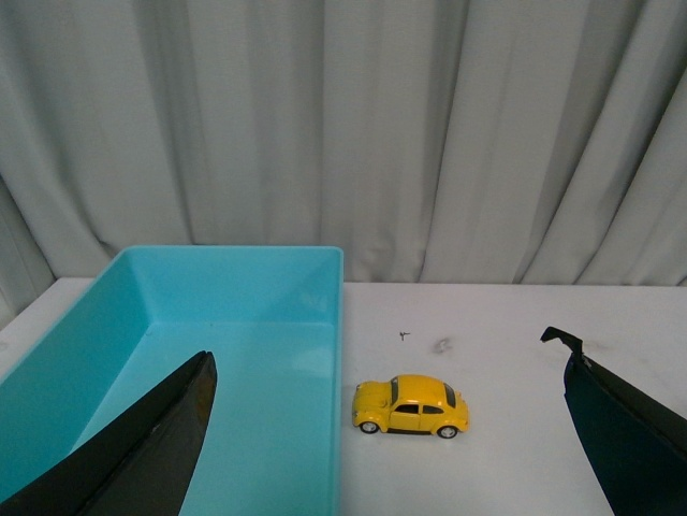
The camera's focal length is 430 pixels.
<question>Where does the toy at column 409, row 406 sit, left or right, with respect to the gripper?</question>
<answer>right</answer>
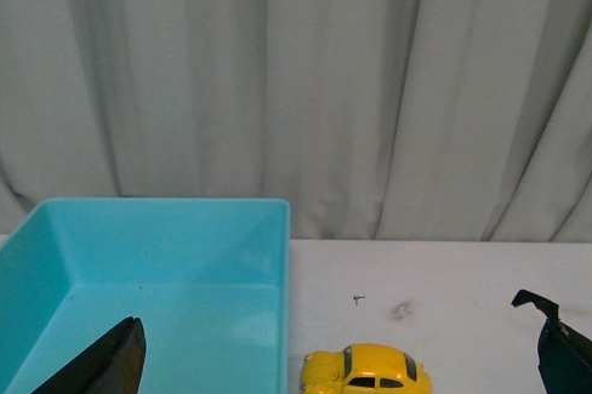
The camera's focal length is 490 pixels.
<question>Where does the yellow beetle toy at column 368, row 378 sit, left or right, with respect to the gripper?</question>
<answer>right</answer>
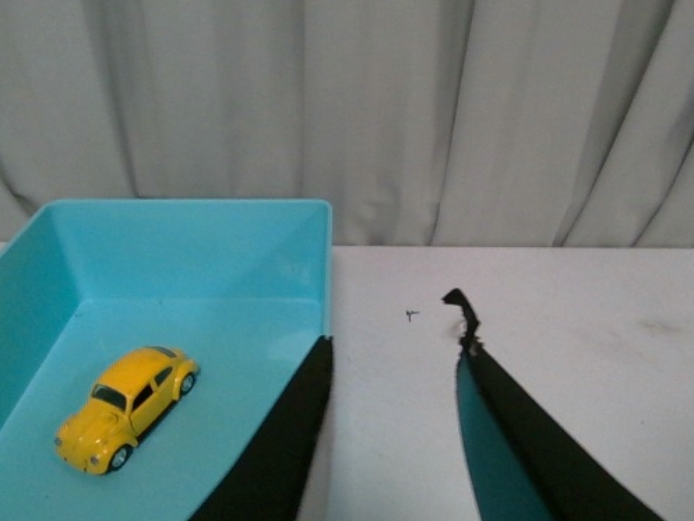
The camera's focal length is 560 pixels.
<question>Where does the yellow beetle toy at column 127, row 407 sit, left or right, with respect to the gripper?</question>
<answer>left</answer>
